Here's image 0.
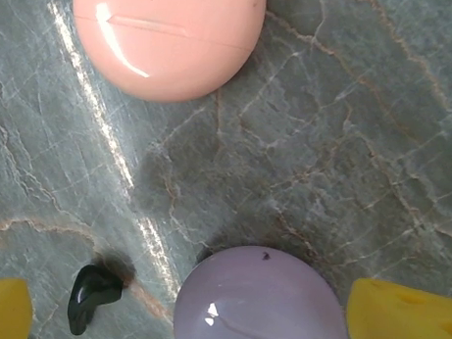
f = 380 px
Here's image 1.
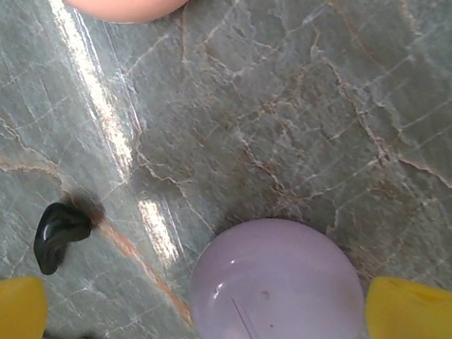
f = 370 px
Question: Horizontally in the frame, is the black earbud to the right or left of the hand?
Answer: left

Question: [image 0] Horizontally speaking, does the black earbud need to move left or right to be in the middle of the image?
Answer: right

